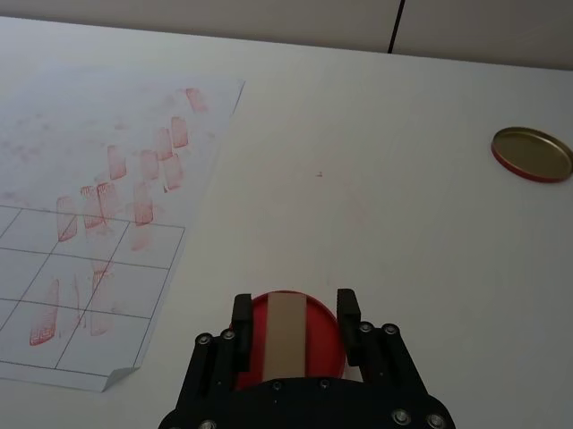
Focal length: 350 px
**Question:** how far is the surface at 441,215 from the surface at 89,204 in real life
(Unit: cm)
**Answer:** 26.0 cm

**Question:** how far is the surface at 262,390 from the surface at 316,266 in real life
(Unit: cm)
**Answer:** 12.9 cm

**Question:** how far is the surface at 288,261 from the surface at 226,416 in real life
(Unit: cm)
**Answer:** 13.9 cm

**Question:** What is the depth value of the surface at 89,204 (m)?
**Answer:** 0.255 m

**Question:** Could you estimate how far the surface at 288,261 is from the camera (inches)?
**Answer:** 9.2 in

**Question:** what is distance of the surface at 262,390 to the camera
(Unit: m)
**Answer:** 0.108 m

